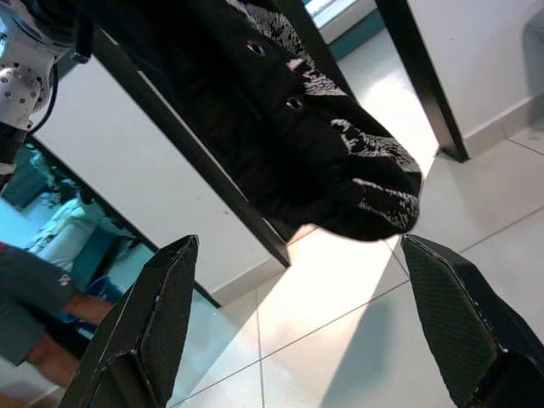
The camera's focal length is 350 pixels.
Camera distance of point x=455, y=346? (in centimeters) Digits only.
8.1

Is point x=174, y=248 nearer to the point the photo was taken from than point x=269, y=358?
yes

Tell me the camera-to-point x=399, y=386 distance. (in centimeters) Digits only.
81.3

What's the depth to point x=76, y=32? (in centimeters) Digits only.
26.9

